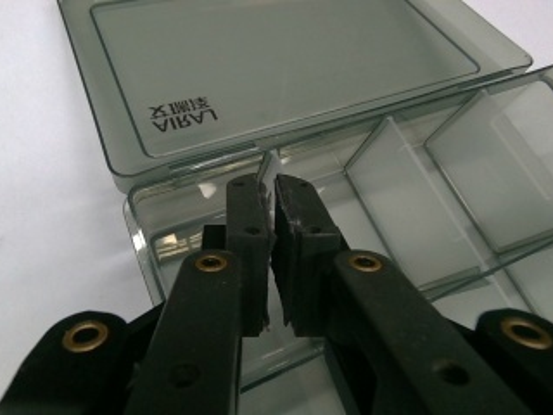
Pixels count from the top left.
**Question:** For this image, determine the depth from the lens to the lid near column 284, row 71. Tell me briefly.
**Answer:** Close to 181mm.

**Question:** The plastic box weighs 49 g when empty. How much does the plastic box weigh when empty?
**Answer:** 49 g

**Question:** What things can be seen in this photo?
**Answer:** A clear compartment box, a black gripper, a white surface

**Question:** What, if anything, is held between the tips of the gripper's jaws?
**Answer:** Possibly a thin divider; it's hard to tell

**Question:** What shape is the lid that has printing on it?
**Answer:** It is a flat rectangle with rounded corners.

